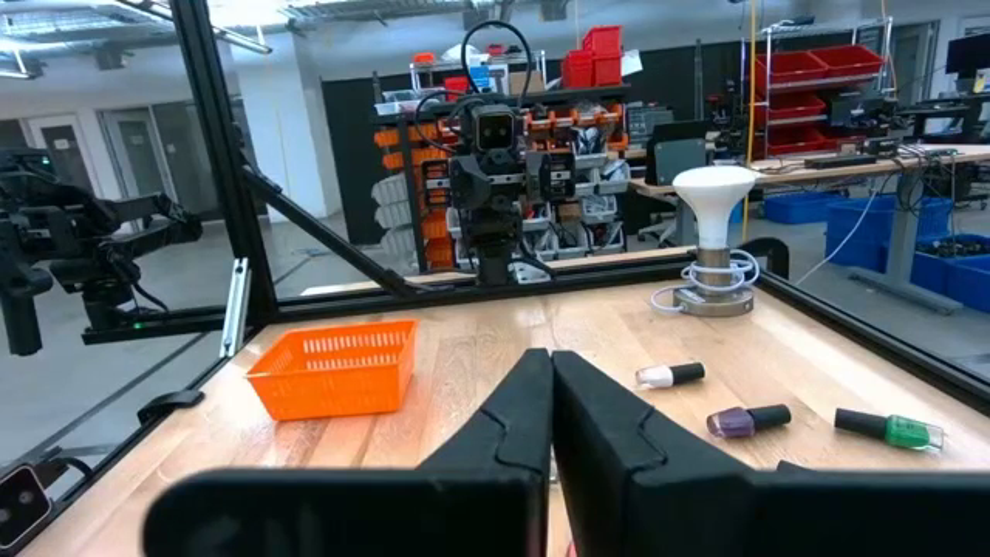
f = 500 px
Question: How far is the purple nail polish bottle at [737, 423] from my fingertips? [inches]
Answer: 13.1 inches

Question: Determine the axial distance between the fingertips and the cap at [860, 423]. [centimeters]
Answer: 21.1 centimeters

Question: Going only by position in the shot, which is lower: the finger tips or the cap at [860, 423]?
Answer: the cap at [860, 423]

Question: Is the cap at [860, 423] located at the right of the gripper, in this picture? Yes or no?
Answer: yes

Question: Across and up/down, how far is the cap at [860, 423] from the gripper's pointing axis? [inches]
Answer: 10.2 inches right / 6.8 inches down

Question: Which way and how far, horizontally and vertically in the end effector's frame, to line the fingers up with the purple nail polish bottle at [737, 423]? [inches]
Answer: 6.8 inches right / 7.1 inches down

